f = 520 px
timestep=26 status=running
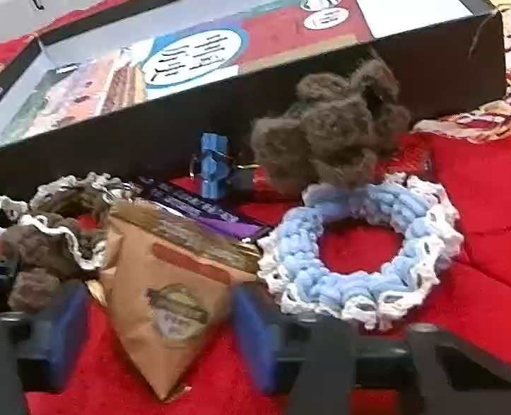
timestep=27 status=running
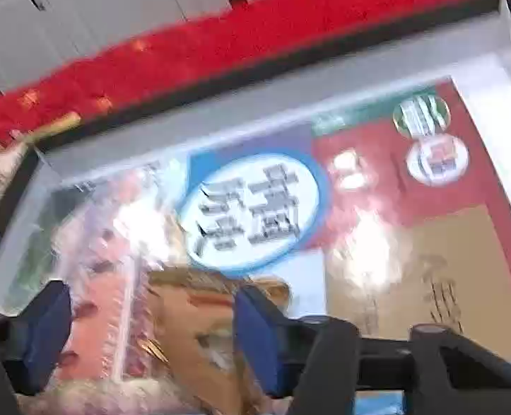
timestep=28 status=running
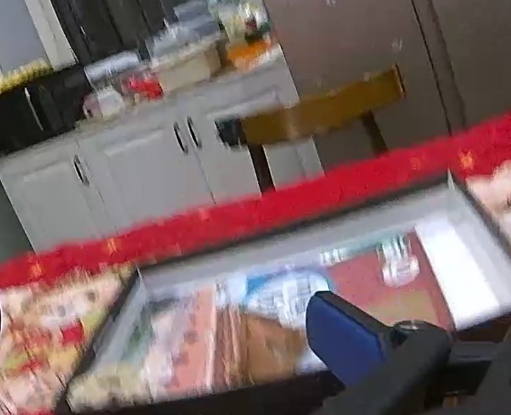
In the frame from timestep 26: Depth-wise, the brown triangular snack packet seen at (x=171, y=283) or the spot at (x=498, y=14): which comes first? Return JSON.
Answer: {"result": "brown triangular snack packet seen at (x=171, y=283)"}
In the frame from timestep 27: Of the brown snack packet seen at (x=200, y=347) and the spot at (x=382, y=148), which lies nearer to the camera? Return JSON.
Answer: {"result": "brown snack packet seen at (x=200, y=347)"}
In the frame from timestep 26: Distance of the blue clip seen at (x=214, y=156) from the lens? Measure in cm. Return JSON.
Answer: {"result_cm": 20.9}
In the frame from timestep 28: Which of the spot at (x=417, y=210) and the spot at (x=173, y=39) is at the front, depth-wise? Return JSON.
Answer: {"result": "spot at (x=417, y=210)"}
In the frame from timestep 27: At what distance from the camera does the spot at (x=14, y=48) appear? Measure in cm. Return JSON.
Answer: {"result_cm": 181.4}
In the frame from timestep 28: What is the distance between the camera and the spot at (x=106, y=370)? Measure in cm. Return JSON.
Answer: {"result_cm": 39.7}
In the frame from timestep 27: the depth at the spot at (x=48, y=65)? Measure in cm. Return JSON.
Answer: {"result_cm": 187.3}
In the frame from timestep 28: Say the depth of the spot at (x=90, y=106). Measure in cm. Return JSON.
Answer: {"result_cm": 205.9}
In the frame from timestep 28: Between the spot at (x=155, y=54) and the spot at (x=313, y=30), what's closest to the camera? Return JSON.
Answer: {"result": "spot at (x=313, y=30)"}
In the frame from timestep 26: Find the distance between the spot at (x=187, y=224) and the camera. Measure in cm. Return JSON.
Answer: {"result_cm": 14.9}
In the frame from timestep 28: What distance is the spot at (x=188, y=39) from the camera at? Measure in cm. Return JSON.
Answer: {"result_cm": 190.3}
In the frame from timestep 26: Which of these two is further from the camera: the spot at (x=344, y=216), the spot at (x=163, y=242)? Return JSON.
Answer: {"result": "spot at (x=344, y=216)"}
